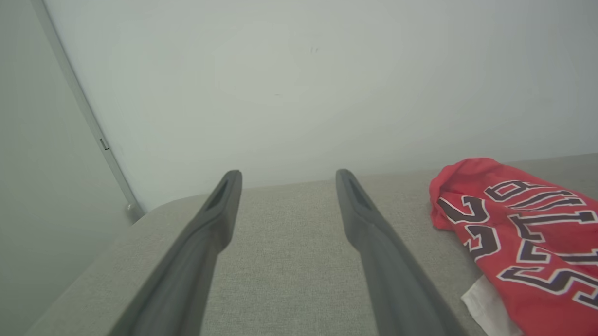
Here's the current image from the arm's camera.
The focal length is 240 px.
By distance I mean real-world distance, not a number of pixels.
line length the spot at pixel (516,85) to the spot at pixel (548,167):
26.1 cm
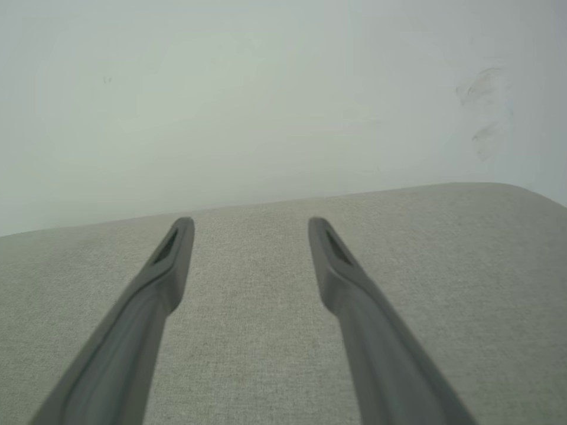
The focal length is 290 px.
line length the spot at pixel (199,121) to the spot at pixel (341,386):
56.0 cm
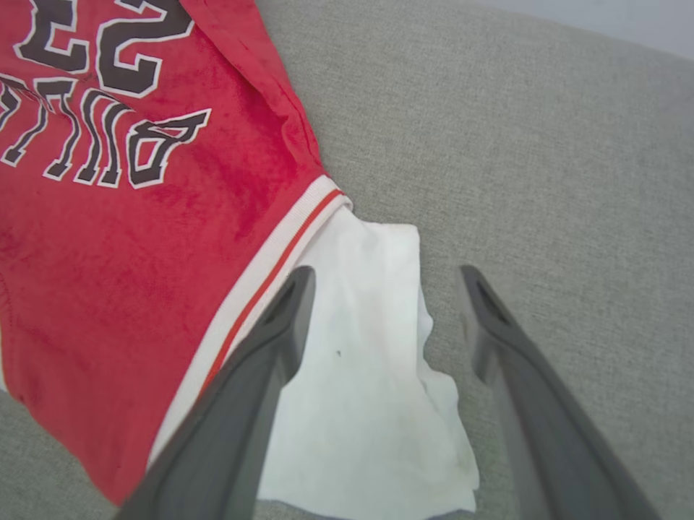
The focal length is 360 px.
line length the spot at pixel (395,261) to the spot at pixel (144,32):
20.6 cm
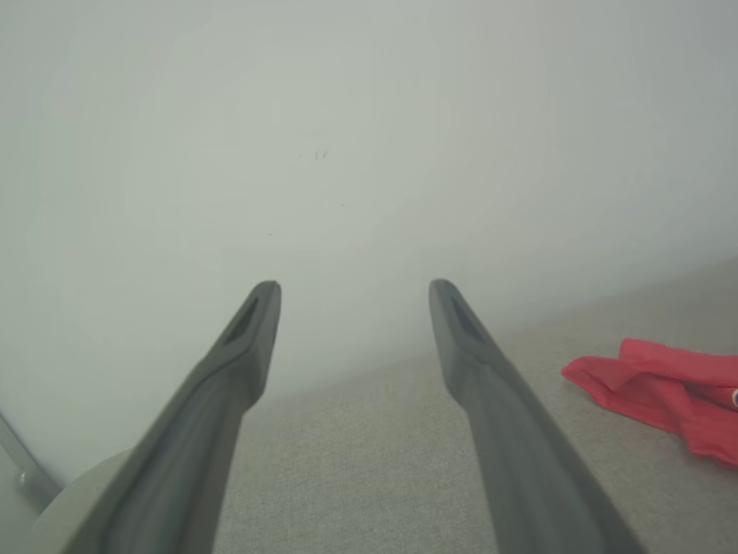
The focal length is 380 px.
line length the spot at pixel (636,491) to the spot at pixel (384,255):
42.2 cm
